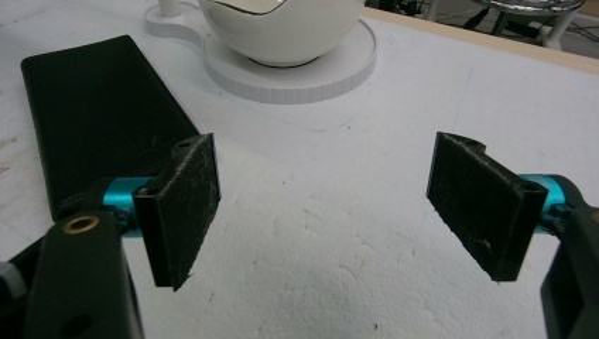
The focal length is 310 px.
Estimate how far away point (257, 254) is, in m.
0.17
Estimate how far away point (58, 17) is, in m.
0.36
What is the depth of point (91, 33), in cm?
33.3
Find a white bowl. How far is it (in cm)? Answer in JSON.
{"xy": [281, 31], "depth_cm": 21.5}
